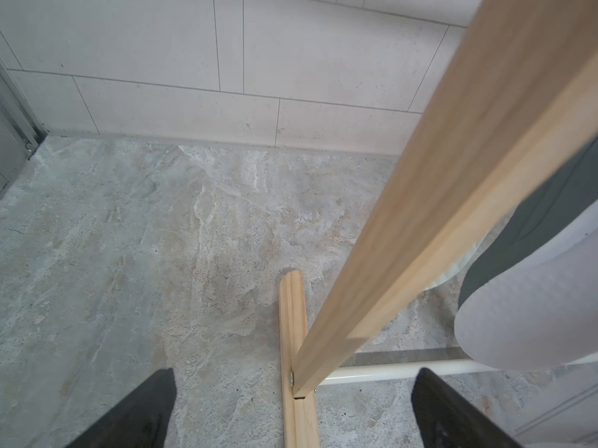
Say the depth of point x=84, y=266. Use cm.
27.4
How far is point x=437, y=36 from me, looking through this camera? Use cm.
37.9
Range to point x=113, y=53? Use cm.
34.9
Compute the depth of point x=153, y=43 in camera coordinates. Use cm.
34.7
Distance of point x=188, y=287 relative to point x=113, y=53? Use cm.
32.3
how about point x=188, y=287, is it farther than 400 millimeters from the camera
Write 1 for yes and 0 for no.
0
